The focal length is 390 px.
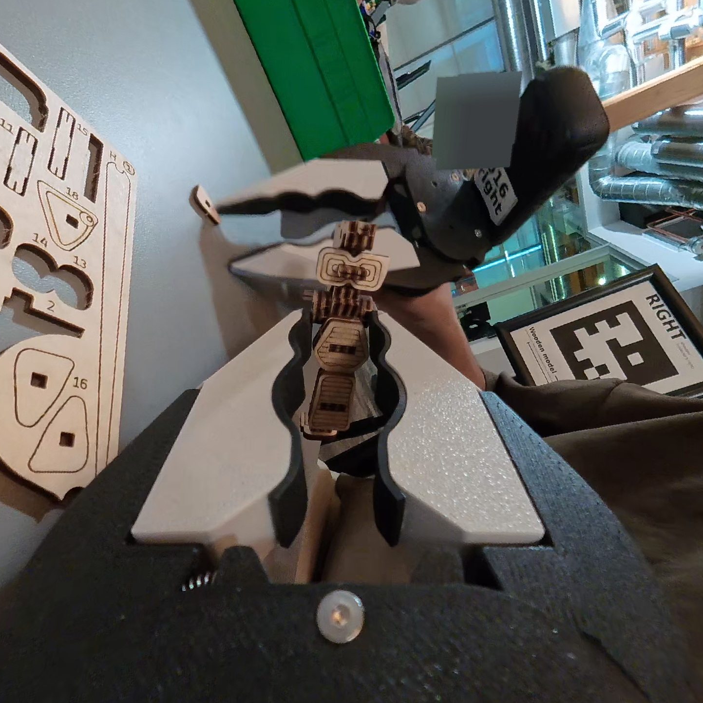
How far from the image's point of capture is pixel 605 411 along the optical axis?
0.39m

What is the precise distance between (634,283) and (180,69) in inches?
32.17

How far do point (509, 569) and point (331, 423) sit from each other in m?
0.09

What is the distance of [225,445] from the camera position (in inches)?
3.11

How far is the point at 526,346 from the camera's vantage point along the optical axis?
763 millimetres

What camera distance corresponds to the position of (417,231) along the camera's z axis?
0.750 ft

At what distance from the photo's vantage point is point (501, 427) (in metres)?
0.09

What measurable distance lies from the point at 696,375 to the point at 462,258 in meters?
0.68

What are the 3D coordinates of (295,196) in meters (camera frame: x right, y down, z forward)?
(-0.029, -0.081, 0.202)

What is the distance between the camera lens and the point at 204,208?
184 millimetres

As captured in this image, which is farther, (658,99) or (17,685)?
(658,99)

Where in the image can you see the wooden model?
[337, 367]

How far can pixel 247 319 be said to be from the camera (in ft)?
0.63

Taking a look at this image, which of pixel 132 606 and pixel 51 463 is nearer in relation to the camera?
pixel 132 606

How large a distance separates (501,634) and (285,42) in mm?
460

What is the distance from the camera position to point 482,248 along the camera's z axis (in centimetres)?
24.3

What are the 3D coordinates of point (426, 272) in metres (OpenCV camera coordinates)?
(0.042, -0.046, 0.224)

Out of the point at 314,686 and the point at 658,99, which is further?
the point at 658,99
